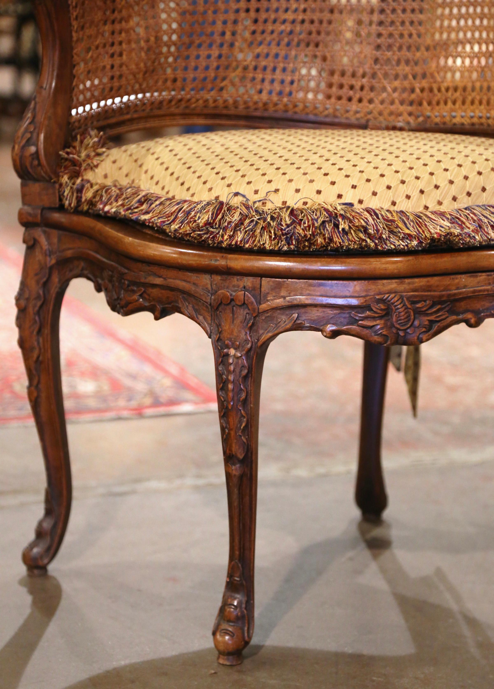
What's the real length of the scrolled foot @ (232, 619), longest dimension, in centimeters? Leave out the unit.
10.6
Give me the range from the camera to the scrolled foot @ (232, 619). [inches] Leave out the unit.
51.3
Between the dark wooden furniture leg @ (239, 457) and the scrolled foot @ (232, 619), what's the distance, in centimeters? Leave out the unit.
17.3
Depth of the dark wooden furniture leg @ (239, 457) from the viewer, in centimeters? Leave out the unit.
126.6
